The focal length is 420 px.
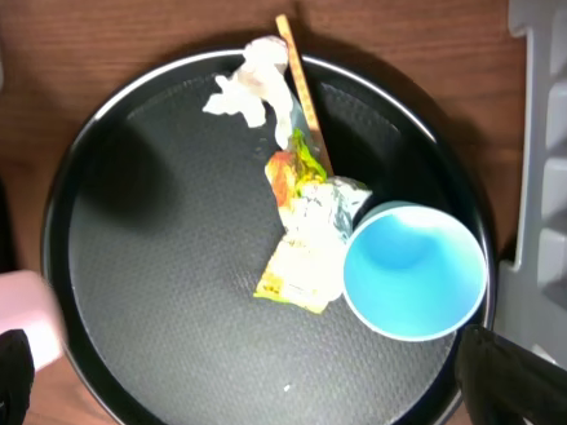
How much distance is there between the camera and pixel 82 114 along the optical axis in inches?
13.52

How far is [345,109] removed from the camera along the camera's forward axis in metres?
0.308

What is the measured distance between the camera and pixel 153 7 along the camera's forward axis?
0.320 meters

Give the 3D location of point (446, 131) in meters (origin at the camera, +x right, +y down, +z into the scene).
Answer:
(0.113, -0.057, 0.305)

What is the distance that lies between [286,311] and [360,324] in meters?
0.059

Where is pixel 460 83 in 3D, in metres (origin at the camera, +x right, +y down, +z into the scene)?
(0.120, -0.089, 0.298)

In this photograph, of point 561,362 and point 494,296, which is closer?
point 561,362

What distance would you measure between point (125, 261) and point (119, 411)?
140mm

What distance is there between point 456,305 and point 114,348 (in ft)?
0.961

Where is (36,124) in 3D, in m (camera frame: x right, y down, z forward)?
(-0.219, -0.078, 0.351)

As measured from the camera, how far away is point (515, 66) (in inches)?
11.47

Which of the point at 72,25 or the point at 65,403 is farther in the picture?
the point at 65,403

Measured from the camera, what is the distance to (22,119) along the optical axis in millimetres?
352

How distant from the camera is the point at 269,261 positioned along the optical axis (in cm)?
33.7

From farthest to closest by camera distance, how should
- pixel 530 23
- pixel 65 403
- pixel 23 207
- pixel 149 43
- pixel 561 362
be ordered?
pixel 65 403 → pixel 23 207 → pixel 149 43 → pixel 530 23 → pixel 561 362

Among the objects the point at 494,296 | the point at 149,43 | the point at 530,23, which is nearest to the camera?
the point at 530,23

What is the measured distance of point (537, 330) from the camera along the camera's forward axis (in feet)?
0.846

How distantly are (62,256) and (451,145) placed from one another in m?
0.331

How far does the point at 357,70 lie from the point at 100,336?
0.317 m

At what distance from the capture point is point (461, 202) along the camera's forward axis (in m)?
0.297

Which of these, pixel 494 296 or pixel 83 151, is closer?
pixel 494 296

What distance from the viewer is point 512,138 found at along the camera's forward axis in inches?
11.77

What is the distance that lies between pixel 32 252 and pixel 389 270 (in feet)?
1.042
